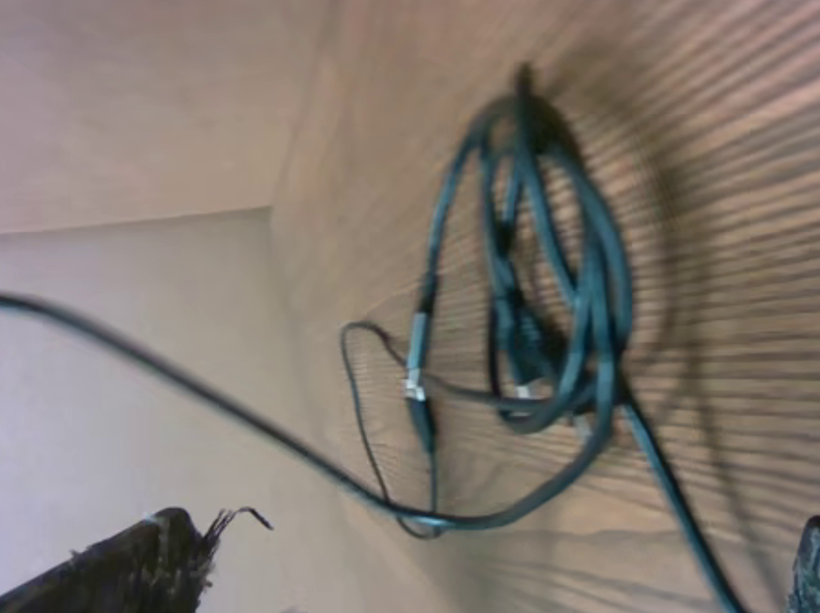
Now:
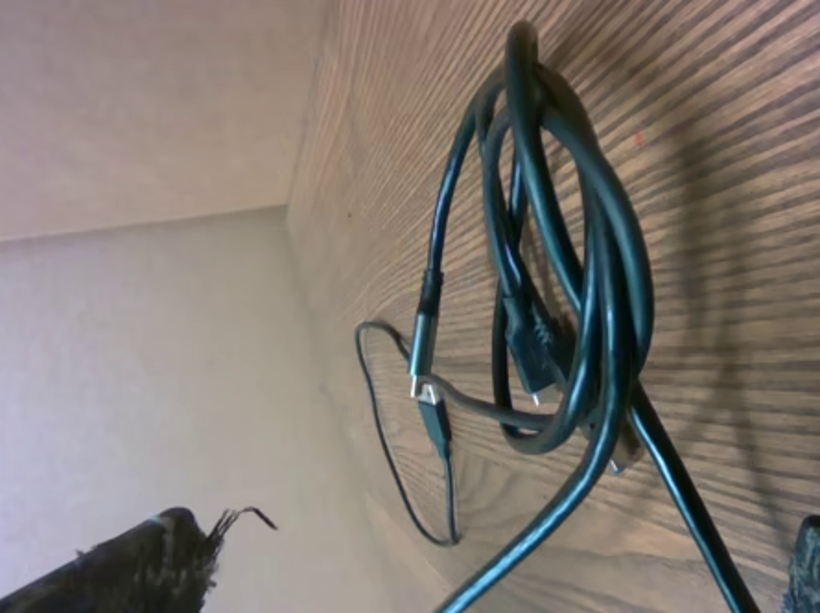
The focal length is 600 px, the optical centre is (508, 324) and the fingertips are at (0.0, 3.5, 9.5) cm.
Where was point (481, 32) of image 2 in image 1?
[481, 62]
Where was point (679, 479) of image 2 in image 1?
[661, 460]
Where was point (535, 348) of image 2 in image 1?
[524, 345]
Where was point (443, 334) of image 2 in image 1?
[435, 333]
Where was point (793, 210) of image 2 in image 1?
[746, 229]
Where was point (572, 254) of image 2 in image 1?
[565, 260]
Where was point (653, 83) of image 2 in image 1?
[634, 118]
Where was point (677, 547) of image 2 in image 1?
[649, 522]
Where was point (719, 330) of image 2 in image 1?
[686, 328]
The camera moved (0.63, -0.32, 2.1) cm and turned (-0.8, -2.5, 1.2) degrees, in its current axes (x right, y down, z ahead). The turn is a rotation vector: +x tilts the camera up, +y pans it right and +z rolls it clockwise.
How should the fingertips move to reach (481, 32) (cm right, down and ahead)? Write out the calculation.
In image 1: (481, 62)
Lens distortion: small
Without the rotation = (481, 62) rotated by (0.8, 2.5, -1.2) degrees = (502, 53)
Shift in x = 502 - 481 = 21 px
Pixels from centre = 502 - 508 = -6 px
Depth = (focal length · move right - pixels from centre · move ahead) / shift = (600 · 0.63 - (-6) · 2.1) / 21 = (378 - (-12.6)) / 21 = 390.6 / 21 = 18.6 cm
Right of the camera ≈ -0.8 cm
Down from the camera ≈ -9.2 cm
From the fingertips = (right, down, depth) - fingertips = (-0.8, -9.2, 18.6) - (0.0, 3.5, 9.5) = (-0.8, -12.7, 9.1) cm
Between the fingers? no
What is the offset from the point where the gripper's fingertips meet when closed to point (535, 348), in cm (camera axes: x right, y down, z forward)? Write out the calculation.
In image 1: (524, 345)
Lens distortion: small
Without the rotation = (524, 345) rotated by (0.8, 2.5, -1.2) degrees = (551, 336)
Shift in x = 551 - 535 = 16 px
Pixels from centre = 551 - 508 = 43 px
Depth = (focal length · move right - pixels from centre · move ahead) / shift = (600 · 0.63 - 43 · 2.1) / 16 = (378 - 90.3) / 16 = 287.7 / 16 = 18.0 cm
Right of the camera = (x - centre x) · depth / focal length = (535 - 508) · 18.0 / 600 = 0.8 cm
Down from the camera = (y - centre y) · depth / focal length = (348 - 324) · 18.0 / 600 = 0.7 cm
From the fingertips = (right, down, depth) - fingertips = (0.8, 0.7, 18.0) - (0.0, 3.5, 9.5) = (0.8, -2.8, 8.5) cm
Between the fingers? no
